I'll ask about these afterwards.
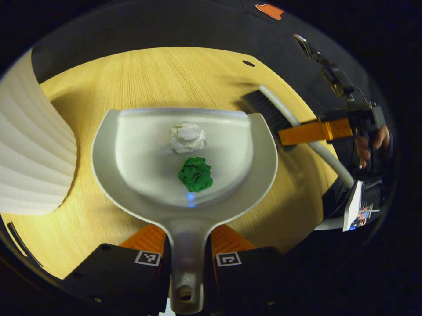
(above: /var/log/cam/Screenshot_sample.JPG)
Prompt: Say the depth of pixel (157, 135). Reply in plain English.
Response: Roughly 16.6 cm.

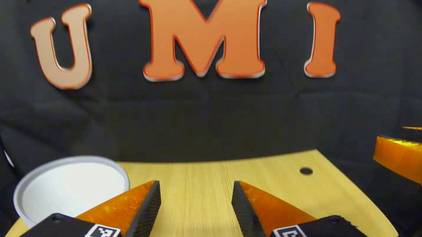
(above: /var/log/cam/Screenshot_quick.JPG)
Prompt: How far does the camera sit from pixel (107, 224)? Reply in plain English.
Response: Maybe 6.9 cm.

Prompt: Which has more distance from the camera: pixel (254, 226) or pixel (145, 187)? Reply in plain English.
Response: I'd go with pixel (145, 187).

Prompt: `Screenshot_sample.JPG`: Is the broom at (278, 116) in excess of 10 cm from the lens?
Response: yes

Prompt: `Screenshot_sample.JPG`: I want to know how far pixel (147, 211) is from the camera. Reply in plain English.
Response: 11.7 cm from the camera.

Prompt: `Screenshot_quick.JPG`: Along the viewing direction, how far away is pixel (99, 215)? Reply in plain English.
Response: It's about 7.5 cm away.

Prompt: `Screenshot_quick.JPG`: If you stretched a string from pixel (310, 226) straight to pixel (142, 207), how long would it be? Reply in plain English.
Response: Roughly 9.1 cm in a straight line.

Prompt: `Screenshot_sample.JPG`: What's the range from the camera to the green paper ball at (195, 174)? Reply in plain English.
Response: It's about 15.5 cm away.

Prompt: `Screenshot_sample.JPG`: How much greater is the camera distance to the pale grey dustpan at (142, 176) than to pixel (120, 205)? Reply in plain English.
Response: The pale grey dustpan at (142, 176) is 5.1 cm farther back.

